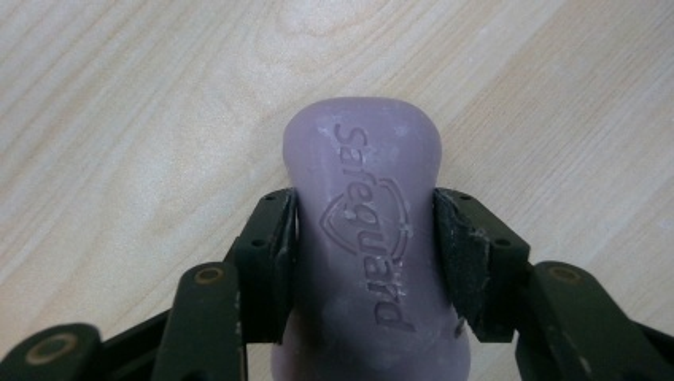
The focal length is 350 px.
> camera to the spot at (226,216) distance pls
13.0 cm.
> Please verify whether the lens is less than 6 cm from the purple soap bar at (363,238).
No.
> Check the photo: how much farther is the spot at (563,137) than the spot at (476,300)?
6.0 cm.
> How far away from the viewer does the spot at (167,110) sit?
12.6 cm.
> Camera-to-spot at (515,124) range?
13.3 cm.
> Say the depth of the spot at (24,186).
12.6 cm.
